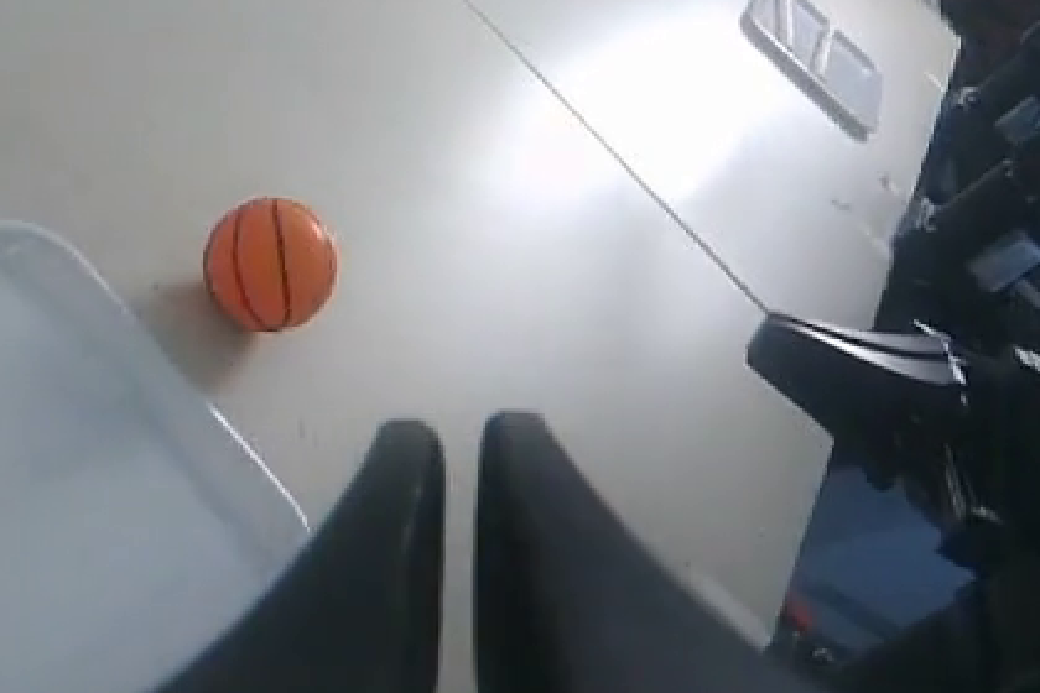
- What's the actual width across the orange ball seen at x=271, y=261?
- Somewhere near 0.057 m.
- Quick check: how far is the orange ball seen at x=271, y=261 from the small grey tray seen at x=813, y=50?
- Estimated: 0.983 m.
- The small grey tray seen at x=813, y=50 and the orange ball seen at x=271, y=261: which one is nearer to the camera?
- The orange ball, by the look of it.
